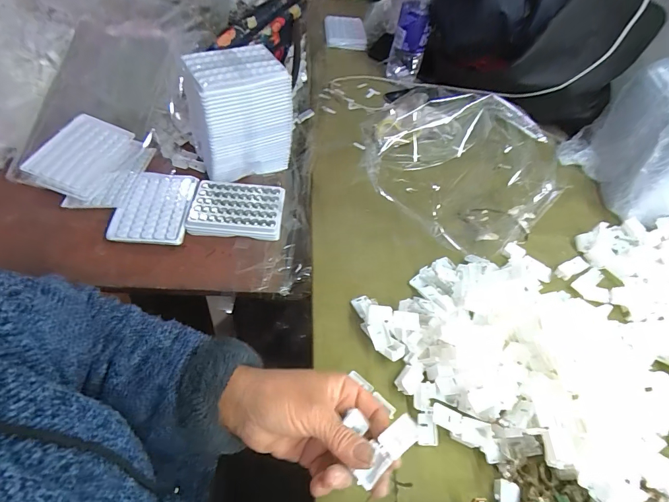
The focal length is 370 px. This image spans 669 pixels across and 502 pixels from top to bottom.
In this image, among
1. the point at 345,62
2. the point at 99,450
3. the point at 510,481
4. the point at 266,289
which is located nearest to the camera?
the point at 99,450

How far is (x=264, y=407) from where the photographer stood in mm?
277

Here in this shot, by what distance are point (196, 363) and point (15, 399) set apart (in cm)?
11.3

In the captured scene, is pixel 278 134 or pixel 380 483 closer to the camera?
pixel 380 483

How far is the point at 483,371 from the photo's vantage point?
0.355 meters

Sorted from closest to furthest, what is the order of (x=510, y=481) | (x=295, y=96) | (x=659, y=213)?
1. (x=510, y=481)
2. (x=659, y=213)
3. (x=295, y=96)

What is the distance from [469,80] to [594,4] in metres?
0.192

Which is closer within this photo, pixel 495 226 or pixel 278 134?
pixel 495 226

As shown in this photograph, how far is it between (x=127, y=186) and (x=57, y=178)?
0.301 ft

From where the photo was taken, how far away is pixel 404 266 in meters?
0.473

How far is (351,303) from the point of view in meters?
0.431

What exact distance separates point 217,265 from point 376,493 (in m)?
0.332

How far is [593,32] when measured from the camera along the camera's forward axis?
1.872 ft

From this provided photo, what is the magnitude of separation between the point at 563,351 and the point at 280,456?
28.7cm

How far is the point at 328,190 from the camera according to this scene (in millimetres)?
553

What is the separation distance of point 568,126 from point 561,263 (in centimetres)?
34.0

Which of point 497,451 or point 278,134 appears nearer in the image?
point 497,451

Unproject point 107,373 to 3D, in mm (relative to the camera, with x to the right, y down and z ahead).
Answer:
(-195, 105, 318)

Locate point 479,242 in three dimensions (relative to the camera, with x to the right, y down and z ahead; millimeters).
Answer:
(202, -11, 512)

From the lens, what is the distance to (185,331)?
1.115 ft

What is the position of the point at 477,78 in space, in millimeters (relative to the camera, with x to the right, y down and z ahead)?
(242, -292, 628)

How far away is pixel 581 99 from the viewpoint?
2.067 feet

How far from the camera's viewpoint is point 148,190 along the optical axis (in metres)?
0.553
